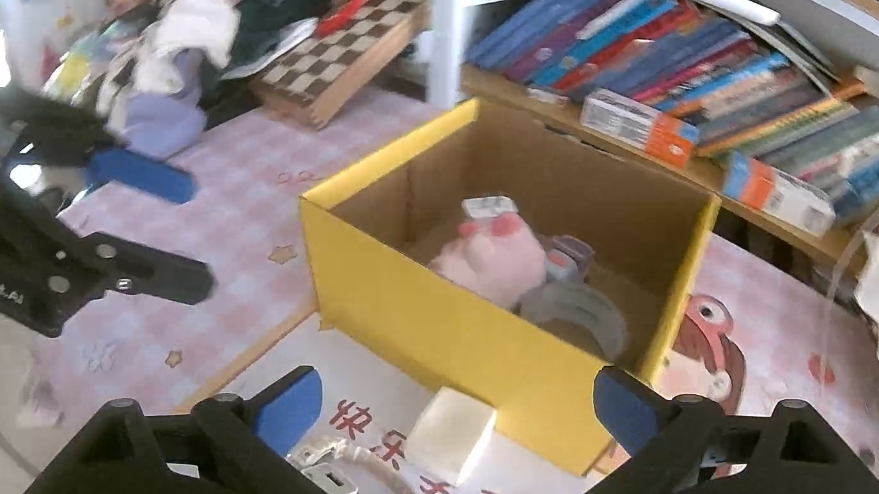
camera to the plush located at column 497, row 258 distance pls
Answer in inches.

13.1

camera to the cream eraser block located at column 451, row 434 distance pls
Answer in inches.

11.0

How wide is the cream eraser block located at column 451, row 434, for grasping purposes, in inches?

1.8

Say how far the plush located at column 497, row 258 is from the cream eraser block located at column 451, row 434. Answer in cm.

12.5

